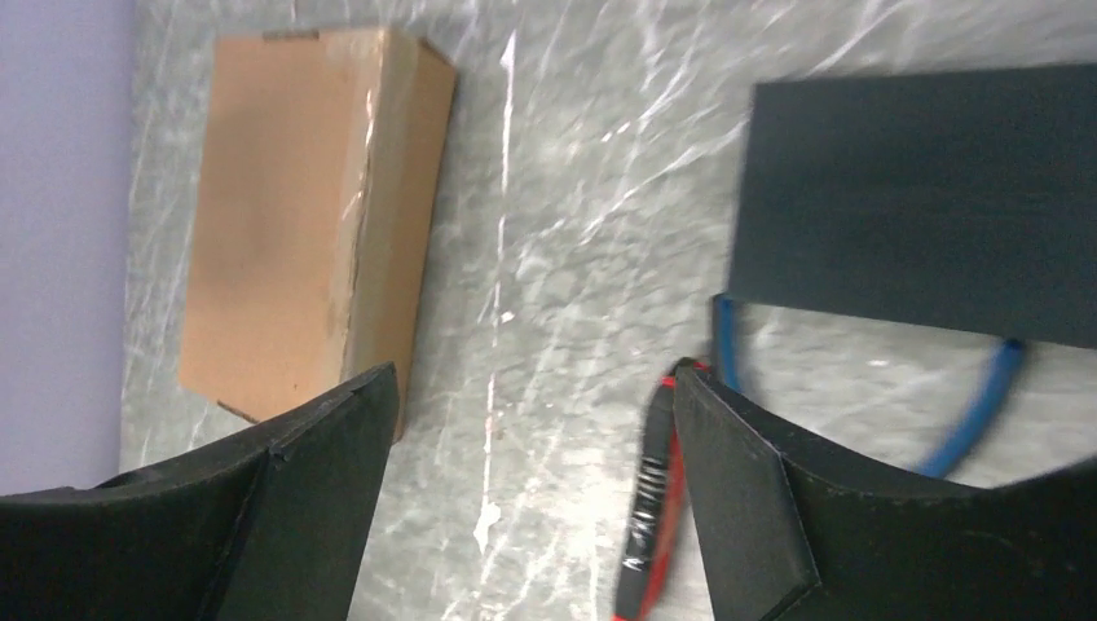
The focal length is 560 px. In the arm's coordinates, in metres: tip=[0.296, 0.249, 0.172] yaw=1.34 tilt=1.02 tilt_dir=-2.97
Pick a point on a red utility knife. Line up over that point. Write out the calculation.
Red utility knife: pixel (660, 479)
Spot straight below the gripper: (718, 353)
Gap right in the image ≈ -0.018 m
Gap up in the image ≈ -0.059 m
Image right, in the arm's axes = (cos(yaw), sin(yaw)) = (cos(1.34), sin(1.34)) = (0.229, 0.973)
Image up, in the arm's axes = (-sin(yaw), cos(yaw)) = (-0.973, 0.229)
Move = gap right × image right + gap up × image up = -0.018 × (0.229, 0.973) + (-0.059) × (-0.973, 0.229) = (0.053, -0.031) m
Goal = tip + move = (0.296, 0.249) + (0.053, -0.031) = (0.349, 0.218) m
Distance to move = √(0.053² + (-0.031)²) = 0.061 m
Lined up already (within 0.02 m)? 0.061 ≥ 0.02, so no
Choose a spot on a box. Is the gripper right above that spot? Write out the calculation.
Box: pixel (329, 100)
Spot straight below the gripper: (718, 353)
Gap right in the image ≈ -0.213 m
Gap up in the image ≈ 0.150 m
Image right, in the arm's axes = (cos(yaw), sin(yaw)) = (cos(1.34), sin(1.34)) = (0.229, 0.973)
Image up, in the arm's axes = (-sin(yaw), cos(yaw)) = (-0.973, 0.229)
Move = gap right × image right + gap up × image up = -0.213 × (0.229, 0.973) + 0.150 × (-0.973, 0.229) = (-0.195, -0.173) m
Goal = tip + move = (0.296, 0.249) + (-0.195, -0.173) = (0.101, 0.076) m
Distance to move = √((-0.195)² + (-0.173)²) = 0.261 m
Lined up (within 0.02 m)? 0.261 ≥ 0.02, so no
